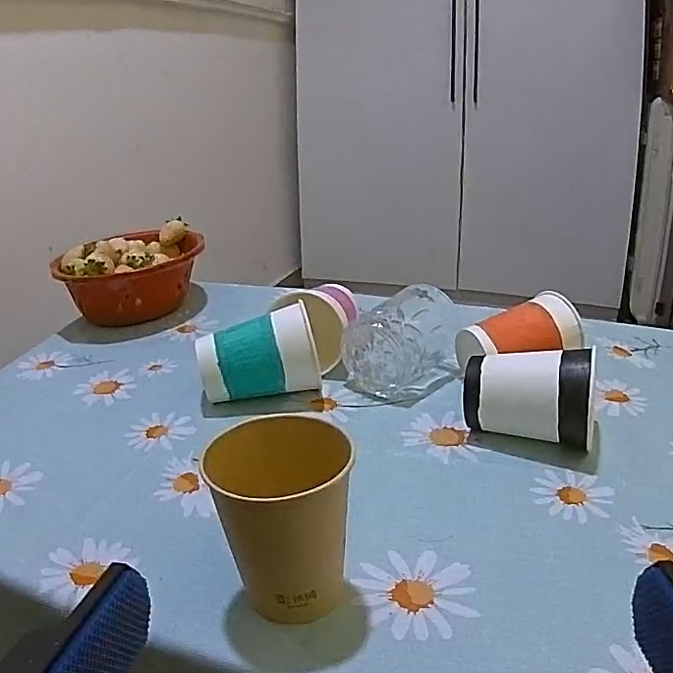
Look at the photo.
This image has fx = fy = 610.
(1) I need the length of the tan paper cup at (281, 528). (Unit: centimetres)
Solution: Approximately 10.3 cm.
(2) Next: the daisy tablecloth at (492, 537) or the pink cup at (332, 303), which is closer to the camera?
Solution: Pretty sure it's the daisy tablecloth.
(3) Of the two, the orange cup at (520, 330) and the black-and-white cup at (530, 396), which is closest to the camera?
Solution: The black-and-white cup is closest.
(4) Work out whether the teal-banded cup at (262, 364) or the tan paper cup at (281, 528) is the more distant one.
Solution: That would be the teal-banded cup.
